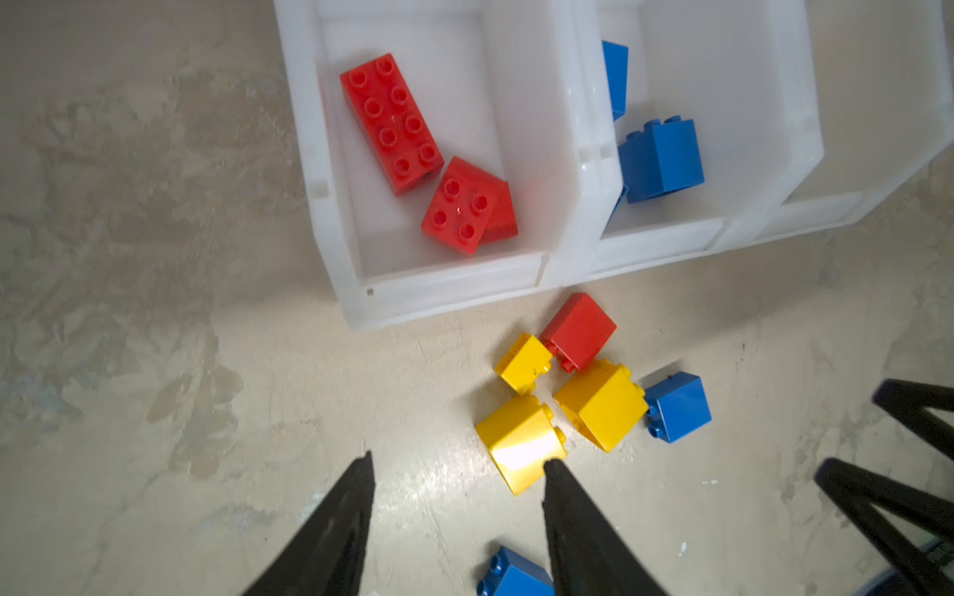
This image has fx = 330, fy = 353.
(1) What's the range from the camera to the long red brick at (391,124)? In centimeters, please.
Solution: 18.5 centimeters
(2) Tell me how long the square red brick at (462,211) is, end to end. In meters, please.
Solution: 0.045 meters
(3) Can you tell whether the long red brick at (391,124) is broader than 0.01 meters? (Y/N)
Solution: Y
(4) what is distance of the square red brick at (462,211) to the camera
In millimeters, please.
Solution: 181 millimeters
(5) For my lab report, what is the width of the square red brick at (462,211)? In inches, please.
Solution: 1.3 inches
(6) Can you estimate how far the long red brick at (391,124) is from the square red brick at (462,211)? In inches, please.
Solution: 2.4 inches
